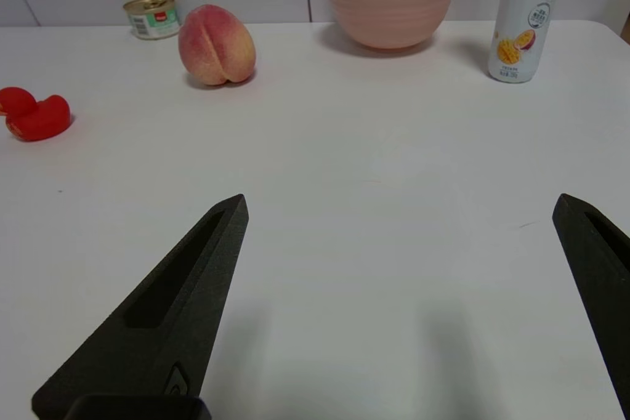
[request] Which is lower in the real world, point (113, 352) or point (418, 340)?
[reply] point (418, 340)
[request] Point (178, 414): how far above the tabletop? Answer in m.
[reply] 0.129
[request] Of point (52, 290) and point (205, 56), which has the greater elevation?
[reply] point (205, 56)
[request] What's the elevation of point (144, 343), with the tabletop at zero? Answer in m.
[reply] 0.126
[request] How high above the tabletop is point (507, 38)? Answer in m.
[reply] 0.044
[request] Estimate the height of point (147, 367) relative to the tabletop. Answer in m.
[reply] 0.127
